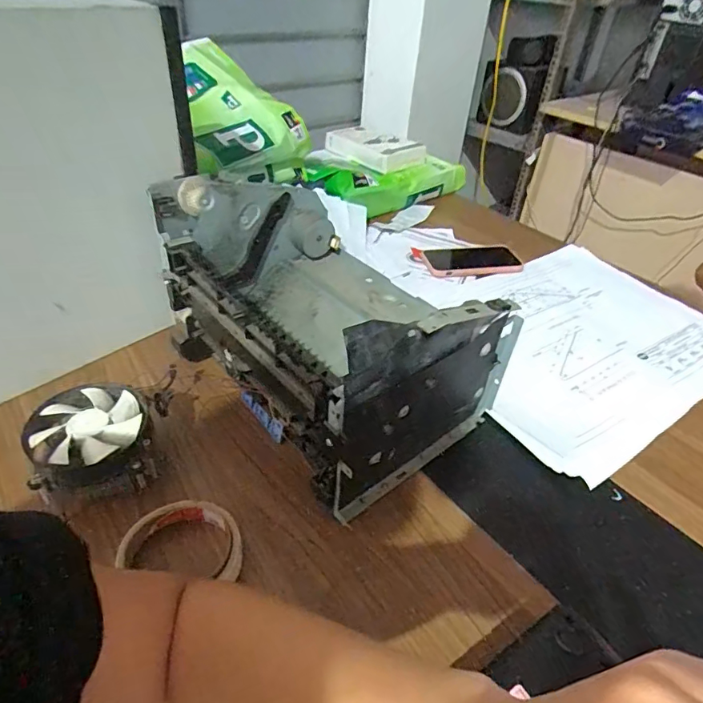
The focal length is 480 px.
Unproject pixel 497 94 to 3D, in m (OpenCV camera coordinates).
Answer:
(0.562, -0.990, 1.850)

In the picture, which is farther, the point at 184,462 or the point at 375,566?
the point at 184,462

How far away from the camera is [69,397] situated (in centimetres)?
42.3

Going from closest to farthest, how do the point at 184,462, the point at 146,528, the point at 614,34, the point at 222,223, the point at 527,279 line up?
the point at 146,528 < the point at 184,462 < the point at 222,223 < the point at 527,279 < the point at 614,34

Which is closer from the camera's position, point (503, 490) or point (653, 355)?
point (503, 490)

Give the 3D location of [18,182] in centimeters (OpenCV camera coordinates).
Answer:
(-33.2, -16.8, 48.0)

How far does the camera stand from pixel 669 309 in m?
0.71

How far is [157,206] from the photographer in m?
0.48

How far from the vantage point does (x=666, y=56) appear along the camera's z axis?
1.60 metres

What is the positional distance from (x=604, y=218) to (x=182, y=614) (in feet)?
5.97

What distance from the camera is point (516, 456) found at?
1.573 ft

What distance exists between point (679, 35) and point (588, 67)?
0.85m

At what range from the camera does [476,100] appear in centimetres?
190.1

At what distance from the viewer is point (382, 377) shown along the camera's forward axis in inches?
13.31

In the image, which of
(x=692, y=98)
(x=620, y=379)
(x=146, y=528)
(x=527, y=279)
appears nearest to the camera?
(x=146, y=528)

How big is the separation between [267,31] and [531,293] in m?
1.41

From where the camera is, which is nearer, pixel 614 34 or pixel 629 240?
pixel 629 240

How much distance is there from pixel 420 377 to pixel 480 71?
188.6cm

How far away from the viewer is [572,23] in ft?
5.24

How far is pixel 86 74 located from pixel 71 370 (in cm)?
31.3

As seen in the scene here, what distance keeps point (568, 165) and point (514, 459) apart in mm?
1511

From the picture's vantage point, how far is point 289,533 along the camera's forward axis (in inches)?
15.84

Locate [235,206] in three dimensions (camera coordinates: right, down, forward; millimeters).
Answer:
(-124, -154, 511)
